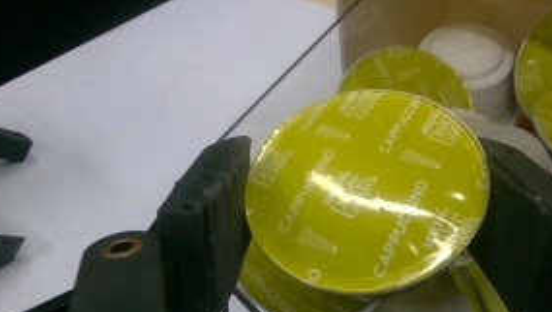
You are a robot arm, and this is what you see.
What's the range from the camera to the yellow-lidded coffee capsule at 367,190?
85 mm
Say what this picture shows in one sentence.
A dark gripper is positioned around a coffee capsule with a shiny yellow-green lid, with more capsules beneath and behind it and a pale flat surface to the left.
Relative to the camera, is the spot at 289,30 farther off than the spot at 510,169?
yep
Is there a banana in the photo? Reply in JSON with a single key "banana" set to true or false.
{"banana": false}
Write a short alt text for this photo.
Gripper around a green-lidded cappuccino capsule
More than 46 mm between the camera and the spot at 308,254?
yep
